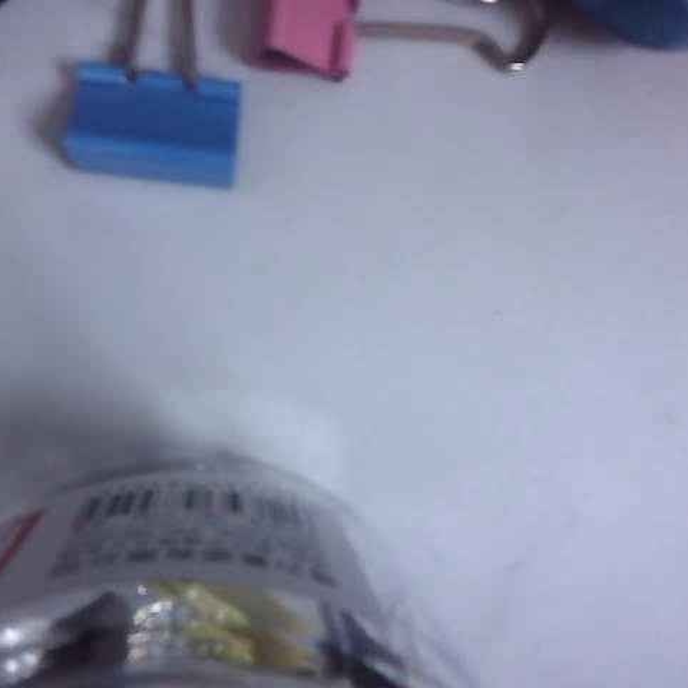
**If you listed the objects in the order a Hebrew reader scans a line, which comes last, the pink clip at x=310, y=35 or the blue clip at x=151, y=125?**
The blue clip.

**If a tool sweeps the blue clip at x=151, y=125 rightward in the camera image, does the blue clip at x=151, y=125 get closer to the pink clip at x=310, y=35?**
Yes.

